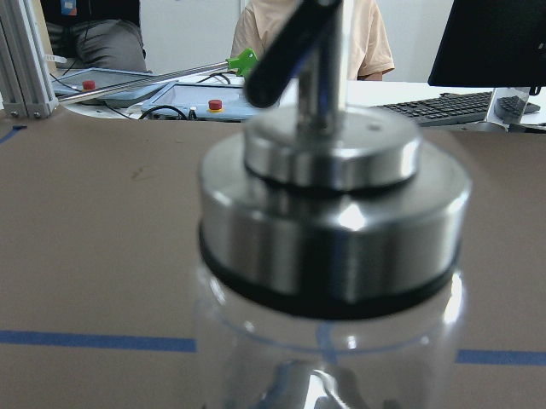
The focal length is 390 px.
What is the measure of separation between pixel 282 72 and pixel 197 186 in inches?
9.76

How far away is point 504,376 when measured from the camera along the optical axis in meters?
0.23

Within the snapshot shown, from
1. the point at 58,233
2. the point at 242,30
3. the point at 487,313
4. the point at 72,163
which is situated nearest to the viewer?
the point at 487,313

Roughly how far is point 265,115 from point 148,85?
72.1 cm

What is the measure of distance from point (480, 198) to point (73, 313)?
0.40 meters

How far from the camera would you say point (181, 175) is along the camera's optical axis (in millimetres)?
443

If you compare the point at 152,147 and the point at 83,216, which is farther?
the point at 152,147

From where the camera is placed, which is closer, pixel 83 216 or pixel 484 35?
pixel 83 216

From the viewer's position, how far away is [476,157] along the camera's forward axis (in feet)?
1.67

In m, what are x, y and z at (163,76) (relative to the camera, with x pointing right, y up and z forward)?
(-0.277, 0.319, 0.989)

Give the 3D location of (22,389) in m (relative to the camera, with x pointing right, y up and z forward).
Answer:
(-0.140, -0.104, 0.219)

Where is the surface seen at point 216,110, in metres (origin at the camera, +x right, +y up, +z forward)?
(-0.123, 0.197, 0.838)

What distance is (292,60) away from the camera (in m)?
0.20

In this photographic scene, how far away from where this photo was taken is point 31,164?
18.00 inches

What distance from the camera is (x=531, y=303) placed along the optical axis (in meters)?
0.29

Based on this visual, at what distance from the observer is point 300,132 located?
0.954 feet

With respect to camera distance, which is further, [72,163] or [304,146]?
[72,163]

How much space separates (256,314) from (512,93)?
2.532 ft

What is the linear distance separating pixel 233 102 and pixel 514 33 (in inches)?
21.93

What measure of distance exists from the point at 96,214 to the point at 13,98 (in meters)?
0.31

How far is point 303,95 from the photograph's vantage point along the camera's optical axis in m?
0.27

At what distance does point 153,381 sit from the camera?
22.5 centimetres

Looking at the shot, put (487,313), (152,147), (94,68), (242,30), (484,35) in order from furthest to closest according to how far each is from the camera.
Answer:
(242,30) → (94,68) → (484,35) → (152,147) → (487,313)
